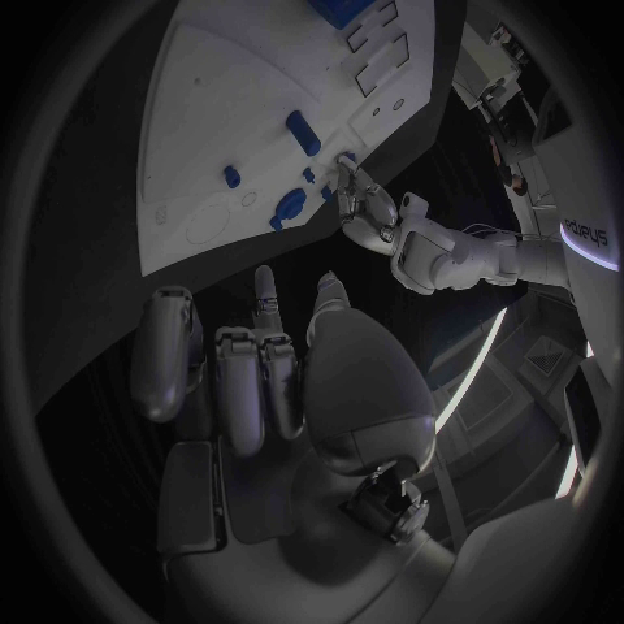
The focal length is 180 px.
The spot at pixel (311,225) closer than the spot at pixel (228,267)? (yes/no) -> no
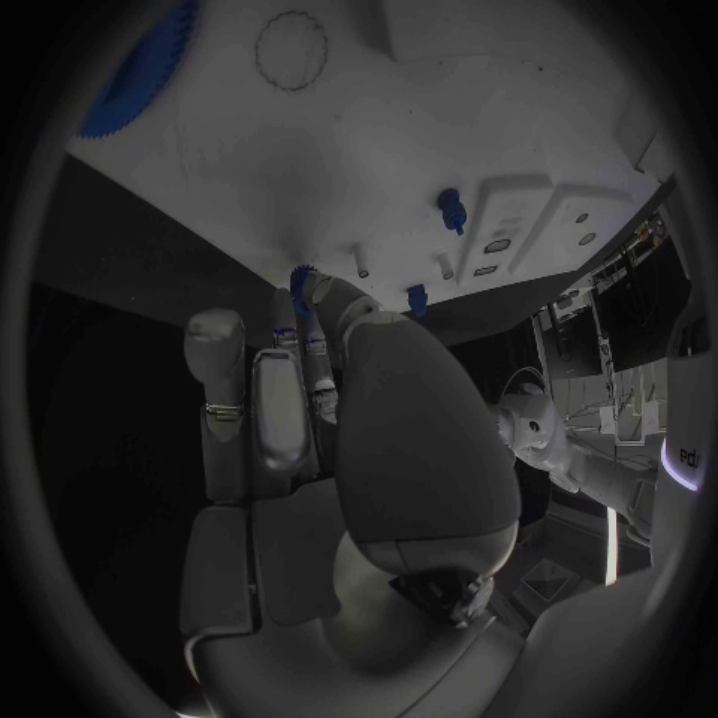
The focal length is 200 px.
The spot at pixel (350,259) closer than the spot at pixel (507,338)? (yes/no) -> yes
